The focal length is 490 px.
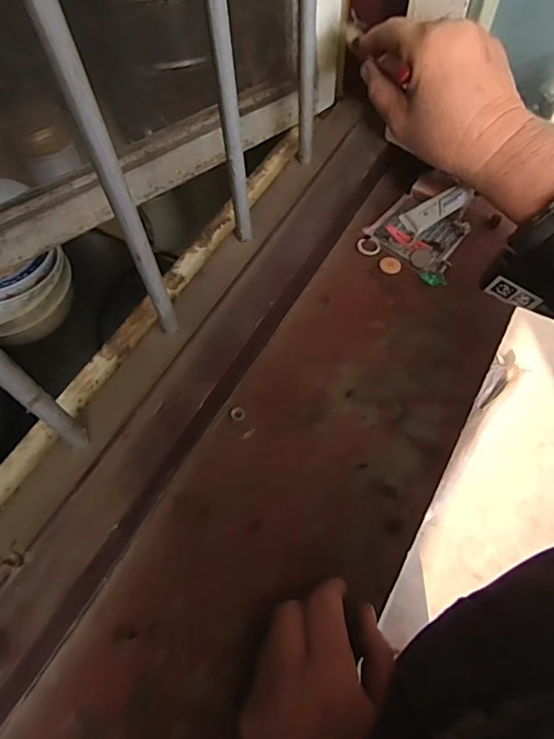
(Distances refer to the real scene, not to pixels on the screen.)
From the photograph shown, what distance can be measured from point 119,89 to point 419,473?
850 millimetres

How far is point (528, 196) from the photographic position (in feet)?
1.004

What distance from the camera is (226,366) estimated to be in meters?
0.384

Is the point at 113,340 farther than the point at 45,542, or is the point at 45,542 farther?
the point at 113,340

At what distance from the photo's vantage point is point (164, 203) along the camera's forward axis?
0.759 metres

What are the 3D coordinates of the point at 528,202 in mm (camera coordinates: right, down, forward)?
(159, -106, 308)

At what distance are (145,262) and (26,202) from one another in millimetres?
170

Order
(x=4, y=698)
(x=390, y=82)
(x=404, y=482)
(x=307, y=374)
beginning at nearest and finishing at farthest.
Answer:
1. (x=4, y=698)
2. (x=390, y=82)
3. (x=404, y=482)
4. (x=307, y=374)

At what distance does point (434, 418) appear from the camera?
40.2cm

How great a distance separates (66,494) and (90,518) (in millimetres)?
23

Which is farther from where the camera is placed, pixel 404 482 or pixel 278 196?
pixel 278 196

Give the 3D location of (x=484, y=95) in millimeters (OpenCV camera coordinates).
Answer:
(130, -172, 306)

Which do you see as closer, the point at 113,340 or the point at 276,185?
the point at 113,340

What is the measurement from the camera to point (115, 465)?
342mm

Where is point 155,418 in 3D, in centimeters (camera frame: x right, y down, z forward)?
(-9.0, 3.6, 36.0)

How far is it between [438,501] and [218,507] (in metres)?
1.229

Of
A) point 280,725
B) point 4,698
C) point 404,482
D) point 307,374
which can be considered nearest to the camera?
point 280,725

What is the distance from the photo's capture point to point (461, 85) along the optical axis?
0.302 meters

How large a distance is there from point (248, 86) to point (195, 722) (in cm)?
50.2

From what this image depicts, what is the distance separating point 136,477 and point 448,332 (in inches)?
11.58

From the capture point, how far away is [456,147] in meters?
0.316

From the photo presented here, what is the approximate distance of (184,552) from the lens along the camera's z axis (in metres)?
0.348

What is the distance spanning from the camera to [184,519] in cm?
35.6
